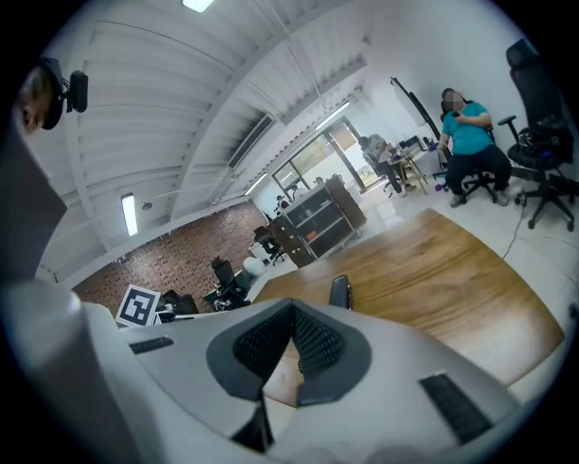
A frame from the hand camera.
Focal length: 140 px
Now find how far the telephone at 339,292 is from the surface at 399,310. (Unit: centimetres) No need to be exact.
Around 14 centimetres.
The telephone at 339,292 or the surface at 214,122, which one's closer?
Should be the telephone at 339,292.
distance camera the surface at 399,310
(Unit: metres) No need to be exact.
It's about 0.21 metres away.
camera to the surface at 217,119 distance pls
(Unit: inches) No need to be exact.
The depth is 54 inches.
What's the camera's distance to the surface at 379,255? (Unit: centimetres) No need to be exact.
It's about 40 centimetres away.
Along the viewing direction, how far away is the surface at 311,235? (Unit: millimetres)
Looks like 1900 millimetres.
